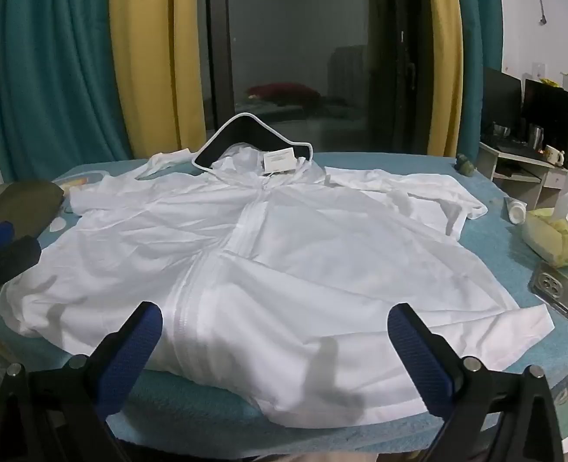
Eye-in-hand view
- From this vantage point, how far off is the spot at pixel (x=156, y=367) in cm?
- That's 15.3 cm.
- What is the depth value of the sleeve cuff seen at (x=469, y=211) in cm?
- About 30.2 cm from the camera.
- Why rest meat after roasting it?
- Resting helps the meat keep more of its juices when it is cut.
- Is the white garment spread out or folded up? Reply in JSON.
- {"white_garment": "spread out"}
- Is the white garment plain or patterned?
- It is plain, with some creases in the fabric.
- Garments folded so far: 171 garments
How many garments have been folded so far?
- 171 garments
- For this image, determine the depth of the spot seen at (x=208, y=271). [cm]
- Somewhere near 17.8 cm.
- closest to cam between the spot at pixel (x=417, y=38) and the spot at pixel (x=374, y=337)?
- The closer one is the spot at pixel (x=374, y=337).
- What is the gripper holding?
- The gripper doesn't appear to be holding anything.
